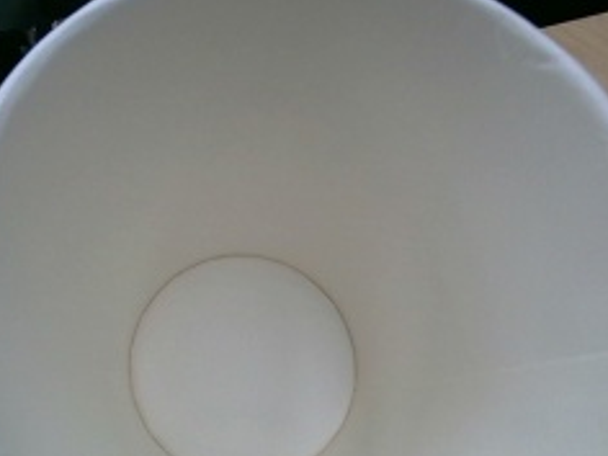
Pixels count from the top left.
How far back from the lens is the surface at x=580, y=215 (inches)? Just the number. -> 2.9
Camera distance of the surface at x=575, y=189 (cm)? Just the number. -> 7.5
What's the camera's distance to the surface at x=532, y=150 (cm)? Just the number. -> 7.7
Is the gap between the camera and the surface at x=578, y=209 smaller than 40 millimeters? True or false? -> False
